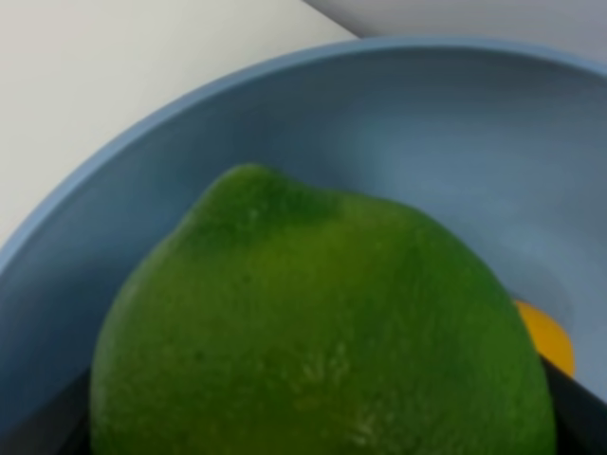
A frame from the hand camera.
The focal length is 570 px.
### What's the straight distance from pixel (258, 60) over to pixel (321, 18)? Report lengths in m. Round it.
0.04m

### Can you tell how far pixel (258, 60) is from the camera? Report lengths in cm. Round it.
25cm

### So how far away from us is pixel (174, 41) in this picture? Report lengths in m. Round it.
0.26m

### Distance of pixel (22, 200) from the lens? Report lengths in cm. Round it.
23cm

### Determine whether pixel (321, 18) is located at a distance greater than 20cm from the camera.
Yes

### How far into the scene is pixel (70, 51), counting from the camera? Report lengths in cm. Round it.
26cm

